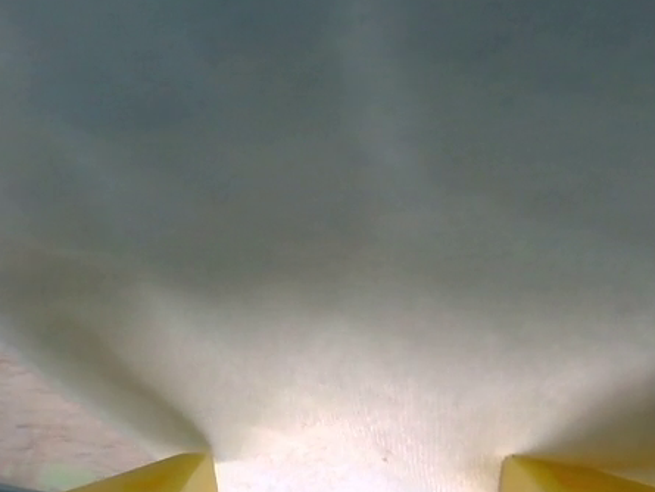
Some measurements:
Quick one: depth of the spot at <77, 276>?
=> Estimated at 8.3 centimeters.
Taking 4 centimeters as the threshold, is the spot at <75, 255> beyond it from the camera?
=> Yes.
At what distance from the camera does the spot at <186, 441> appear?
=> Around 11.1 centimeters.
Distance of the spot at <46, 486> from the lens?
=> Roughly 21.2 centimeters.
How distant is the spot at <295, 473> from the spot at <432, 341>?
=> Around 5.2 centimeters, point to point.
